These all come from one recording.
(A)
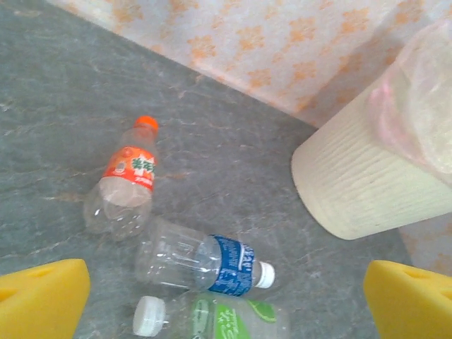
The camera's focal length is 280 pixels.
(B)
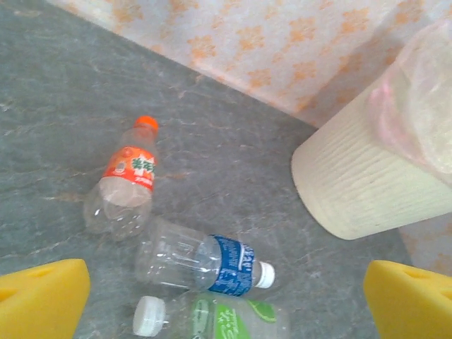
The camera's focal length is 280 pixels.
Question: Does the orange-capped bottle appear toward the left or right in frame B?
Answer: Left.

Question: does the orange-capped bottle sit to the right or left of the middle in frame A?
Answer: Left.

